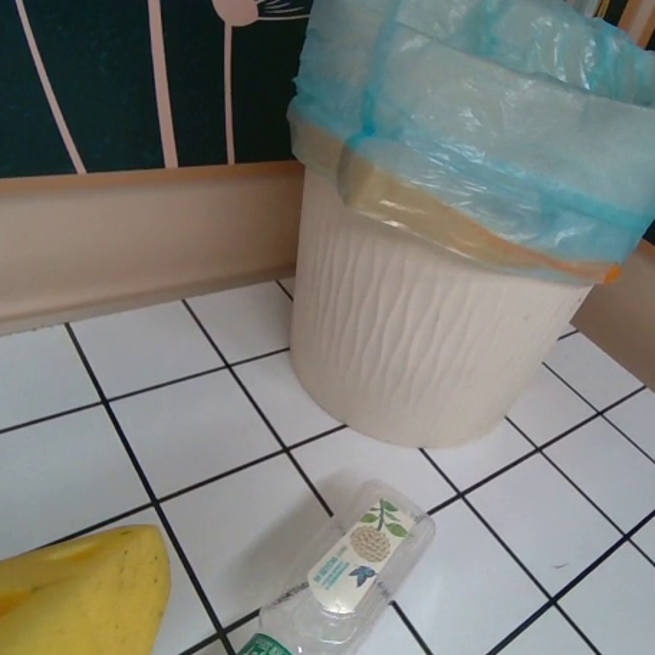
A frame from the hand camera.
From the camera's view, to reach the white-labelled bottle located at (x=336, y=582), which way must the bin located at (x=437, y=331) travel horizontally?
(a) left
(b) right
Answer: (a)
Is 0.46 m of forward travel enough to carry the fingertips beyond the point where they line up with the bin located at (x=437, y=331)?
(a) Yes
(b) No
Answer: (a)
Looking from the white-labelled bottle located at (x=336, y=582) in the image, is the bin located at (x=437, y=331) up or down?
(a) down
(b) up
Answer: (b)
